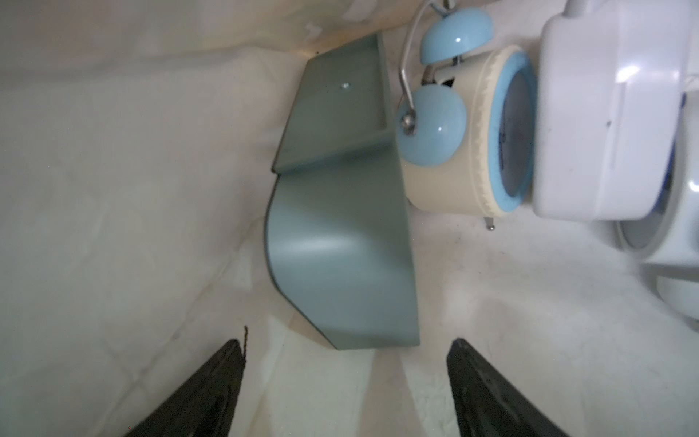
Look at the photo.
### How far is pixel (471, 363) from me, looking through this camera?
Approximately 3.2 inches.

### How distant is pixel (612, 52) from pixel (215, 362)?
It's about 6.0 inches.

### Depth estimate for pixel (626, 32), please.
Roughly 2.8 inches from the viewpoint.

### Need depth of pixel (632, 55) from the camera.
That's 2.8 inches.

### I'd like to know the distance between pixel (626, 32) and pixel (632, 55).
About 0.3 inches apart.

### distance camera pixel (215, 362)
About 3.1 inches.

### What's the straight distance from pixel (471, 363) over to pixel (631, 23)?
My estimate is 4.2 inches.

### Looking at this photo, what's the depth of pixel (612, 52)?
Roughly 2.9 inches.

